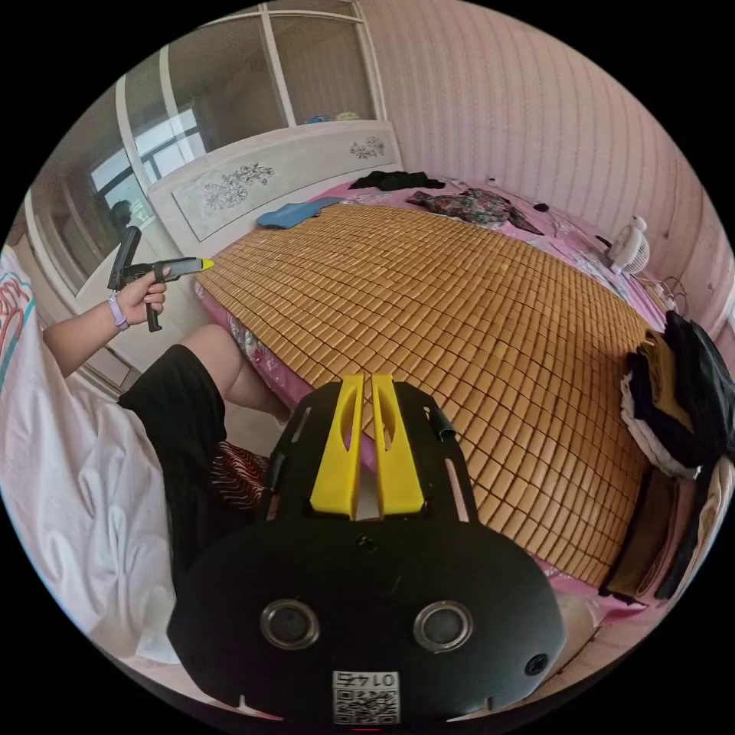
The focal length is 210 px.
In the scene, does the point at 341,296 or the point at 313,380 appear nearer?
the point at 313,380

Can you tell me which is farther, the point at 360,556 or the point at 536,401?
the point at 536,401

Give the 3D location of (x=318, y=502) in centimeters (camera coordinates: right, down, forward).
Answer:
(-1.5, 3.9, 5.9)

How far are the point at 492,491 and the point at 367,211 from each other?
1.08 meters

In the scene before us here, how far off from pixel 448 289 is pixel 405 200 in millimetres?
793

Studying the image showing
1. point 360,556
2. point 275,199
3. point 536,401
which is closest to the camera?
point 360,556

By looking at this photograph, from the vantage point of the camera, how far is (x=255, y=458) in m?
0.48

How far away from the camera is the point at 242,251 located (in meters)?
0.78

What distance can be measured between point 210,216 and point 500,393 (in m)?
1.39

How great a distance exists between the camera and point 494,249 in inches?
21.45

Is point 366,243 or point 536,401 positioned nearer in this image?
point 536,401

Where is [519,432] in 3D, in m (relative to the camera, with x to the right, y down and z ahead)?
(0.228, 0.086, 0.272)

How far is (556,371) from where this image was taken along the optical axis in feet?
1.01

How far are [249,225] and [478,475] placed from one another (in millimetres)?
1428

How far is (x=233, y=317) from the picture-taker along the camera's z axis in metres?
0.51

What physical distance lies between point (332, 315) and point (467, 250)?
0.46 m

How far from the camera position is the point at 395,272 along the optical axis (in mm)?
510

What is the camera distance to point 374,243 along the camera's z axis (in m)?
0.61

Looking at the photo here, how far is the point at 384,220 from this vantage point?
72.2cm

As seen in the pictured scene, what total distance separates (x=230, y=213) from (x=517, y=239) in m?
1.35

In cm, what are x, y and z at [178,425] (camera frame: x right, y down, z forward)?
(-32.6, 8.6, 27.8)

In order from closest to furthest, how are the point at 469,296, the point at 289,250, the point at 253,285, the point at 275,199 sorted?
the point at 469,296 < the point at 253,285 < the point at 289,250 < the point at 275,199

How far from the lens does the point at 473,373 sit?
33.4cm
